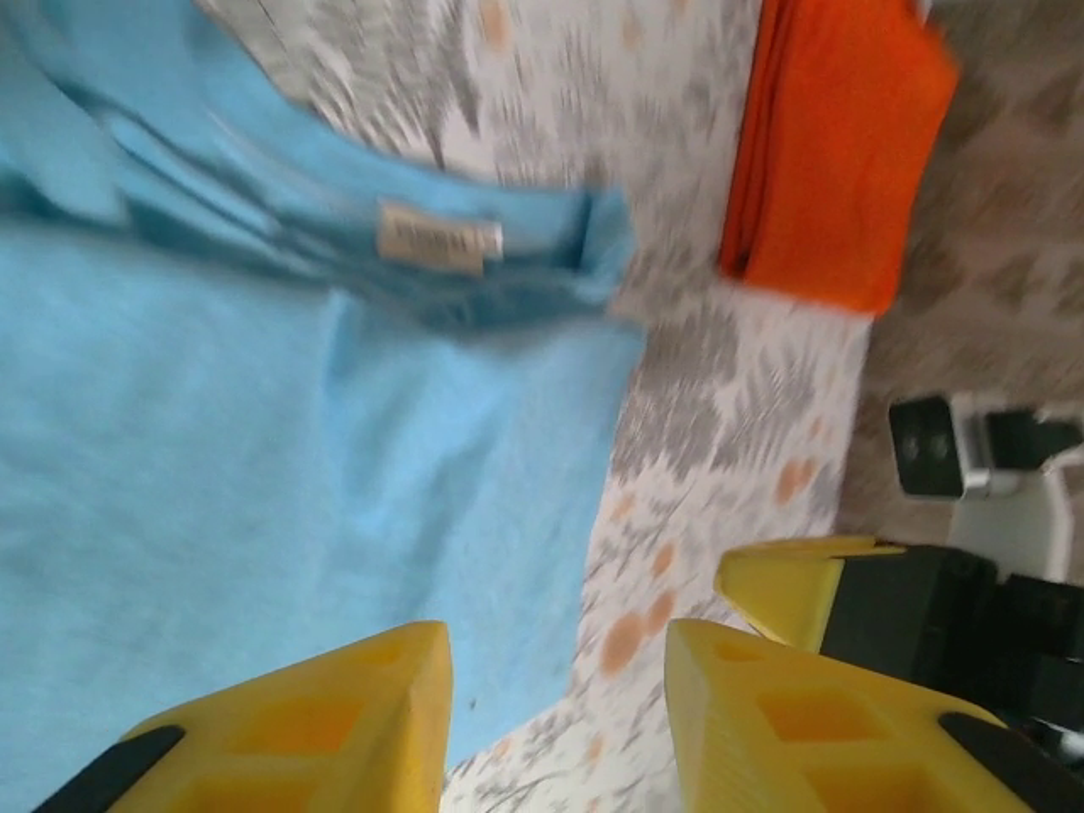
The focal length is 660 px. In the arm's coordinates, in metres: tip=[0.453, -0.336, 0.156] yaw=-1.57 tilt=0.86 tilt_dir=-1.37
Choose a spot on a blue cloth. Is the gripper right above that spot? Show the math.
Blue cloth: pixel (288, 444)
Where the gripper would land: (220, 461)
Offset right in the picture ≈ 0.018 m
Offset up in the picture ≈ 0.000 m
Picture right, in the arm's axes = (cos(yaw), sin(yaw)) = (cos(-1.57), sin(-1.57)) = (0.001, -1.000)
Picture up, in the arm's axes = (-sin(yaw), cos(yaw)) = (1.000, 0.001)
Move = offset right × picture right + offset up × picture up = 0.018 × (0.001, -1.000) + 0.000 × (1.000, 0.001) = (0.000, -0.018) m
Goal = tip + move = (0.453, -0.336) + (0.000, -0.018) = (0.453, -0.354) m
Distance to move = √(0.000² + (-0.018)²) = 0.018 m
Lined up (within 0.02 m)? 0.018 < 0.02, so yes
